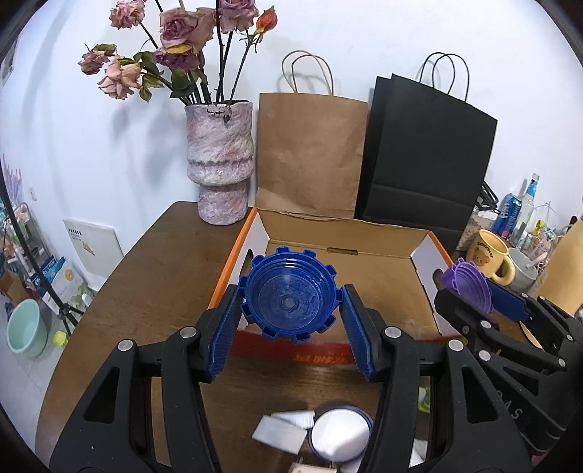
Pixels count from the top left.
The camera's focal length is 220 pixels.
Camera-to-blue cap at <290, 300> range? 11.6 cm
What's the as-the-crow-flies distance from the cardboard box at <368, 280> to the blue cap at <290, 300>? 26.7 cm
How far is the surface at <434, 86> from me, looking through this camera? 33.1 cm
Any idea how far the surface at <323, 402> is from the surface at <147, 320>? 24.4 cm
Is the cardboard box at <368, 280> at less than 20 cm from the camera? no
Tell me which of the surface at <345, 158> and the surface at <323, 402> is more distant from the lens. the surface at <345, 158>
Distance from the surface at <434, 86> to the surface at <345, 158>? 27.8 cm
